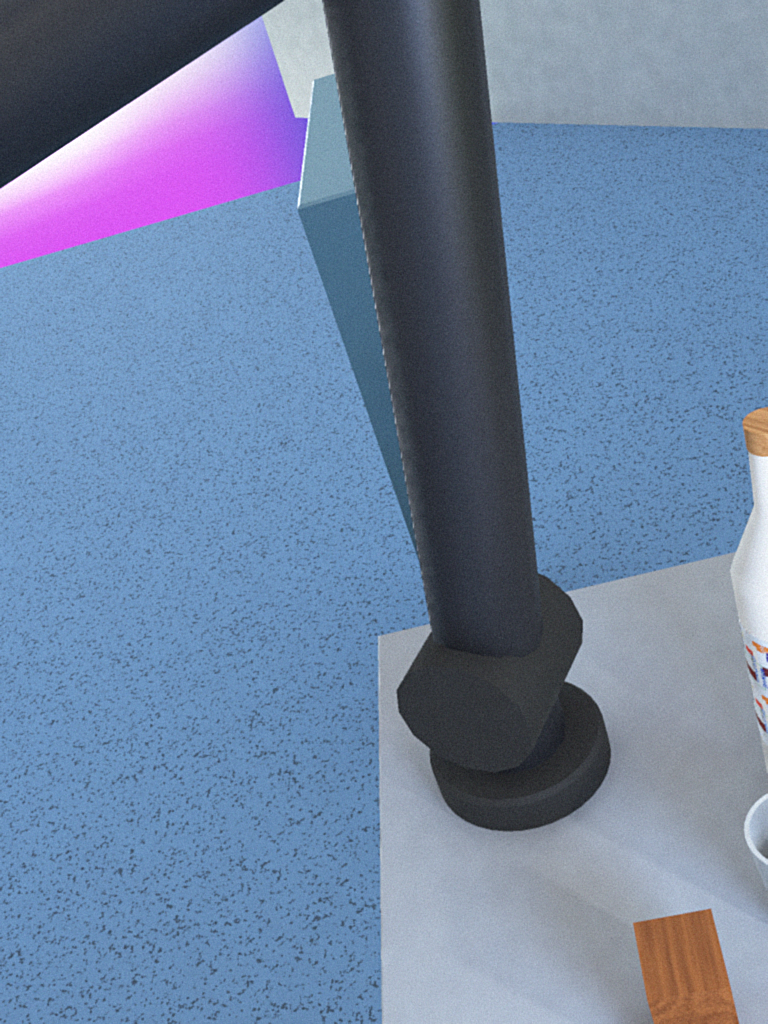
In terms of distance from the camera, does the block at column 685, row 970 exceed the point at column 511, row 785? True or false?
false

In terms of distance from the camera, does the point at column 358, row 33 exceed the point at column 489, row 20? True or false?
false

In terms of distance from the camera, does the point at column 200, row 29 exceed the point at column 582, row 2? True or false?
false

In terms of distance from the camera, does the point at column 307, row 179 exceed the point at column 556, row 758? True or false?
true

